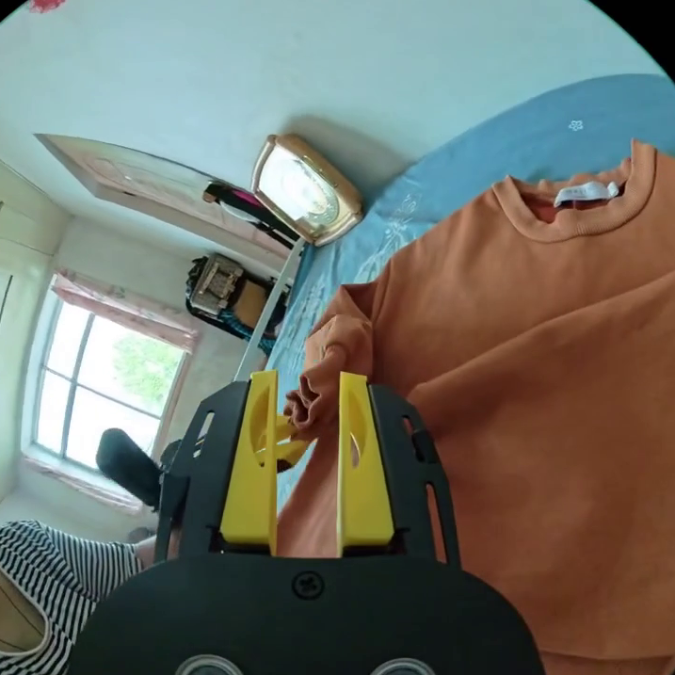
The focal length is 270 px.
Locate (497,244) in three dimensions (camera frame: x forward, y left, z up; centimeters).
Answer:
(24.4, -16.5, 10.1)

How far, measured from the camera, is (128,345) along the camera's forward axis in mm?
2312

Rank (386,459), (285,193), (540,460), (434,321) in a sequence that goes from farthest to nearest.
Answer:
(285,193)
(434,321)
(540,460)
(386,459)

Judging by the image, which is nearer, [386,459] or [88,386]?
[386,459]

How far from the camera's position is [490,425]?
0.167m

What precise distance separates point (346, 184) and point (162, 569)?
734mm

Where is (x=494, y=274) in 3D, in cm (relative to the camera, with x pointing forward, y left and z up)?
(23.3, -15.2, 6.5)

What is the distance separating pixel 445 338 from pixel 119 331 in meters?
3.159

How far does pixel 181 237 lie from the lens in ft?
6.008

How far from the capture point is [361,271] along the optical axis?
1.782 feet

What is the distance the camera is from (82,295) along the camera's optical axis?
1999 millimetres

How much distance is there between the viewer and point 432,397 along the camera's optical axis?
0.200 m

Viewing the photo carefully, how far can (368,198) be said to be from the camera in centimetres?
67.4

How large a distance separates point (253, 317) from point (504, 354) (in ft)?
7.154

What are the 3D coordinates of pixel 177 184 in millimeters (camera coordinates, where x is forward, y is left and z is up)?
(1042, 740, 782)

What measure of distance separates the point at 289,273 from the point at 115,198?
1.628 m

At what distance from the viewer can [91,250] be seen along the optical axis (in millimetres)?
1989

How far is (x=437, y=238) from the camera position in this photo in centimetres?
32.5

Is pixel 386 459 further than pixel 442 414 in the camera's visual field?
No

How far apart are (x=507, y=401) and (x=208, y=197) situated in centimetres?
118.7

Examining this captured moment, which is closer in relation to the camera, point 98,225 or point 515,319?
point 515,319

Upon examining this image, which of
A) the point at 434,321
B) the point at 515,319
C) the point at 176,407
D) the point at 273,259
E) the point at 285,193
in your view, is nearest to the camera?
the point at 515,319

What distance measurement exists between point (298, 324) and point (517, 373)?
2.223ft
